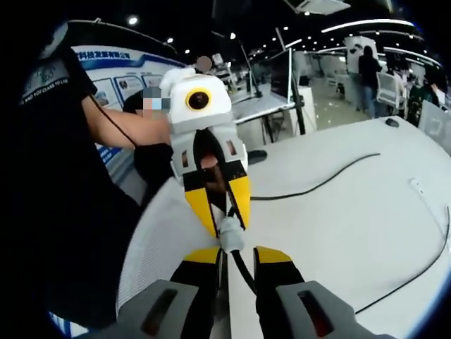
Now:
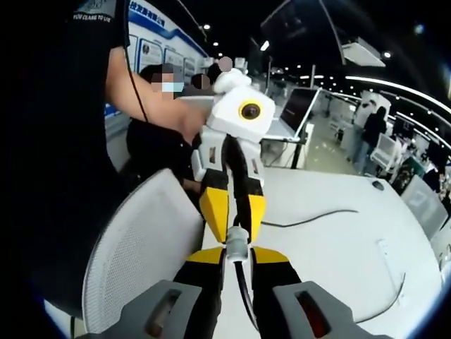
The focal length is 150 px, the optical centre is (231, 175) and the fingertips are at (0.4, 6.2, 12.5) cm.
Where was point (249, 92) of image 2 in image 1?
[189, 82]
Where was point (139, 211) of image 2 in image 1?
[155, 224]
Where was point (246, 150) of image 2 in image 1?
[219, 136]
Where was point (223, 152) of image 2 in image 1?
[195, 150]
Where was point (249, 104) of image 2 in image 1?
[193, 95]
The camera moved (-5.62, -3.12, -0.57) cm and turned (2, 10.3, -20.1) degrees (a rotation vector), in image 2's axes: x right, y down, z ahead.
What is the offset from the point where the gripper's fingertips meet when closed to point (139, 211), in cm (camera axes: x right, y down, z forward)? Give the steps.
Match in image 1: (155, 224)
Lens distortion: significant, but it mostly cancels in the depth
Without the rotation = (155, 224) rotated by (-2, -10.3, 20.1) degrees = (101, 198)
Shift in x = 101 - 139 = -38 px
Pixels from centre = 101 - 231 = -130 px
Depth = (focal length · move right - pixels from centre · move ahead) / shift = (150 · (-5.62) - (-130) · (-0.57)) / (-38) = (-843 - 74.1) / (-38) = -917.1 / (-38) = 24.1 cm
Right of the camera ≈ -17.6 cm
Down from the camera ≈ 6.8 cm
From the fingertips = (right, down, depth) - fingertips = (-17.6, 6.8, 24.1) - (0.4, 6.2, 12.5) = (-18.0, 0.6, 11.6) cm
If I closed now, would that point be between the fingertips? no
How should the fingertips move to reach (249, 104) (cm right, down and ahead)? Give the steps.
Match in image 1: (193, 95)
Lens distortion: significant, but it mostly cancels in the depth
Without the rotation = (193, 95) rotated by (-2, -10.3, 20.1) degrees = (195, 85)
Shift in x = 195 - 249 = -54 px
Pixels from centre = 195 - 231 = -36 px
Depth = (focal length · move right - pixels from centre · move ahead) / shift = (150 · (-5.62) - (-36) · (-0.57)) / (-54) = (-843 - 20.52) / (-54) = -863.52 / (-54) = 16.0 cm
Right of the camera ≈ 2.0 cm
Down from the camera ≈ -8.3 cm
From the fingertips = (right, down, depth) - fingertips = (2.0, -8.3, 16.0) - (0.4, 6.2, 12.5) = (1.6, -14.5, 3.5) cm
If I closed now, would that point be between the fingertips? no
